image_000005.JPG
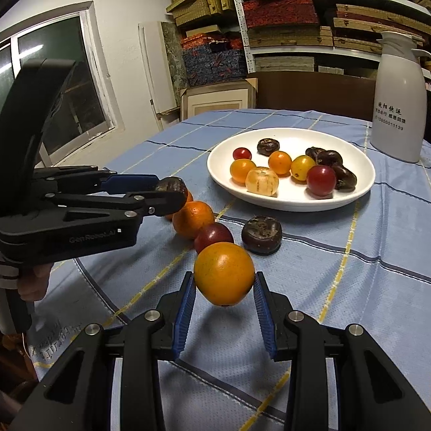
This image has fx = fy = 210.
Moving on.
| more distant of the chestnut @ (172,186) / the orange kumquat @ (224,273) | The chestnut. |
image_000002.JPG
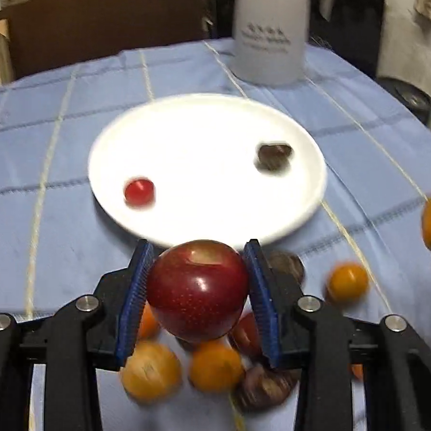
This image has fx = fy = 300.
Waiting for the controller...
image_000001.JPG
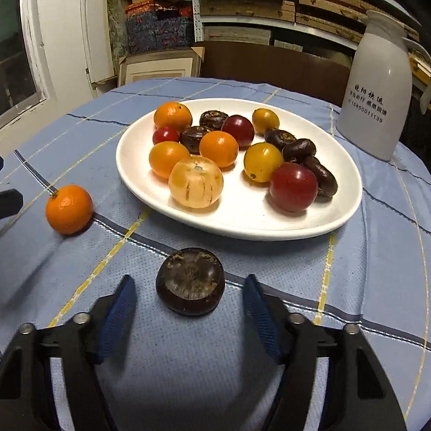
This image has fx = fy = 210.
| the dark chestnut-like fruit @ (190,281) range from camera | 113 mm. |
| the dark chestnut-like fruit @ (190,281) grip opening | 41 mm. |
